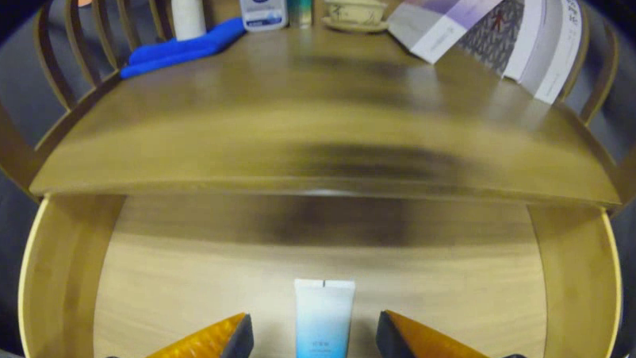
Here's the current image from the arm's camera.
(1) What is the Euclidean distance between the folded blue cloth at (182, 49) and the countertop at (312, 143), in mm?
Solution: 239
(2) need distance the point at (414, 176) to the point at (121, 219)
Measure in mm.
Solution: 294
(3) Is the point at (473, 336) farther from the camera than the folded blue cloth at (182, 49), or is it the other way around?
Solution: folded blue cloth at (182, 49)
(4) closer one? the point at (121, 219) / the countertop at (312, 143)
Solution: countertop at (312, 143)
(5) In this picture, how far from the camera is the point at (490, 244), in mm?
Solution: 203
